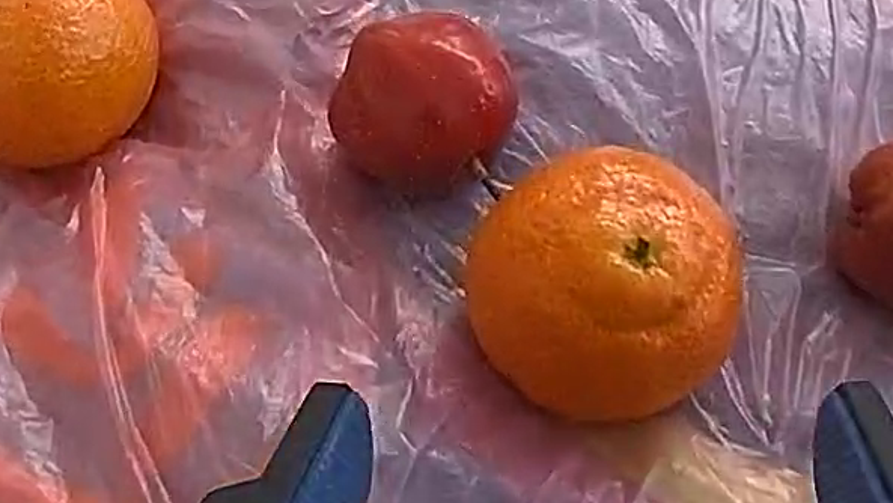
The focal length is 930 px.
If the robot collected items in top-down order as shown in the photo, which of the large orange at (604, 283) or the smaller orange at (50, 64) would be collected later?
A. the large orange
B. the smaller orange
A
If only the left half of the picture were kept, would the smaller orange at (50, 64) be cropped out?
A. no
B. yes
A
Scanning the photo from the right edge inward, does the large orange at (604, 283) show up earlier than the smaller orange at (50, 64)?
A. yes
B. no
A
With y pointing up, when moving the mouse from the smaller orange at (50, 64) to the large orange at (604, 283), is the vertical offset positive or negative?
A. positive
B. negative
B
